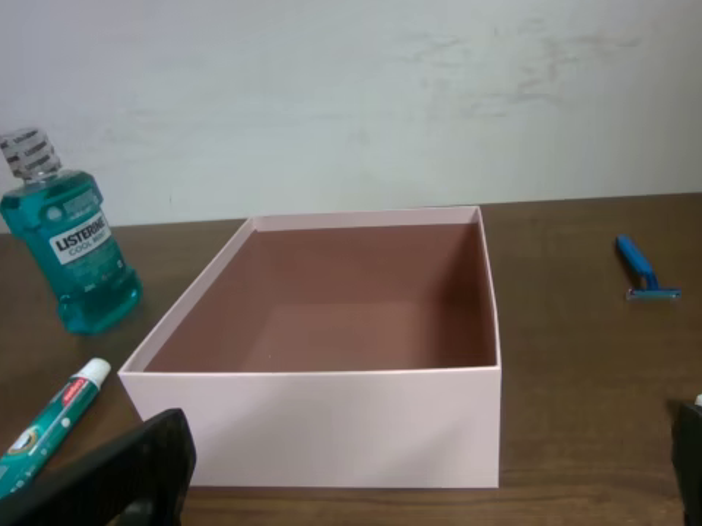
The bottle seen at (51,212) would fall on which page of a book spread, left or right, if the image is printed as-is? left
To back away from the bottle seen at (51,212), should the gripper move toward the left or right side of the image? right
